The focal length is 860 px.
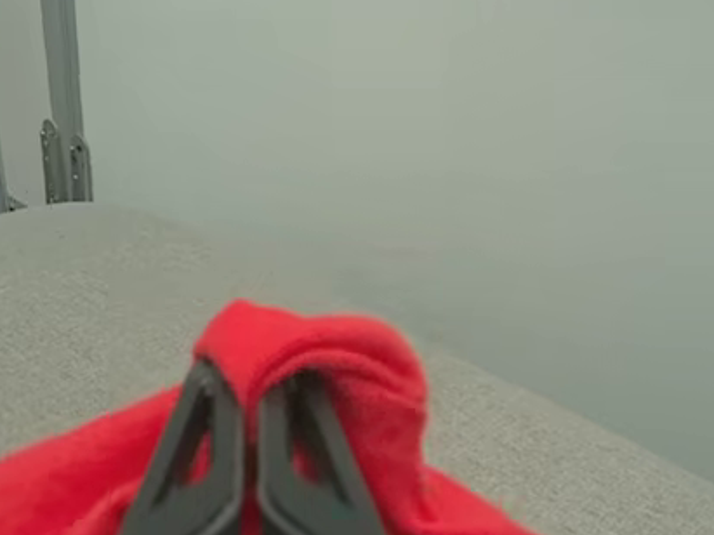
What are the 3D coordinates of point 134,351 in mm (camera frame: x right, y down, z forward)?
(-111, 42, 417)

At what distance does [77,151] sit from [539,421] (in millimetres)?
740

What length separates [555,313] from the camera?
71.3 cm

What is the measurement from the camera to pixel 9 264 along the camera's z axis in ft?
1.603

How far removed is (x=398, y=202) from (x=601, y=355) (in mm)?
207

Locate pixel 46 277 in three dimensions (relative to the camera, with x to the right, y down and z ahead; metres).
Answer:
(-0.181, 0.005, 0.481)

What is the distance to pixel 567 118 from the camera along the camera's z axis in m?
0.655

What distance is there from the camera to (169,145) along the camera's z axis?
35.64 inches

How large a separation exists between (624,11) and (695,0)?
0.143 feet

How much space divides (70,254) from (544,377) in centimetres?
41.3

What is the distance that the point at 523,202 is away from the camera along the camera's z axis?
697 millimetres

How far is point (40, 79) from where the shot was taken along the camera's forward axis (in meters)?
0.957

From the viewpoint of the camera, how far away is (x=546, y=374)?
0.735 m

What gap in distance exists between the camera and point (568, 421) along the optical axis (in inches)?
16.88

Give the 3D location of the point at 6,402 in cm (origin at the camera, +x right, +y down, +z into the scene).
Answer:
(-15.9, 6.1, 36.8)

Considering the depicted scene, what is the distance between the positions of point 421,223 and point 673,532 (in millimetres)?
434

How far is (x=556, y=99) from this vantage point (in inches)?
25.67
